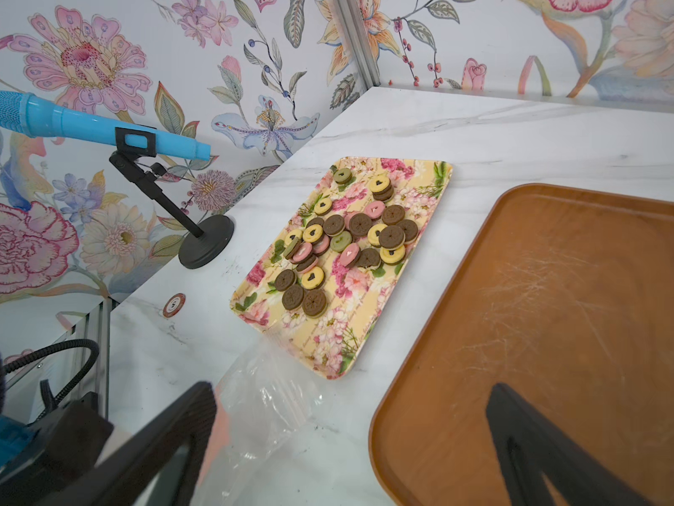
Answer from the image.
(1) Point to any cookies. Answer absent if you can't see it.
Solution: (346, 238)
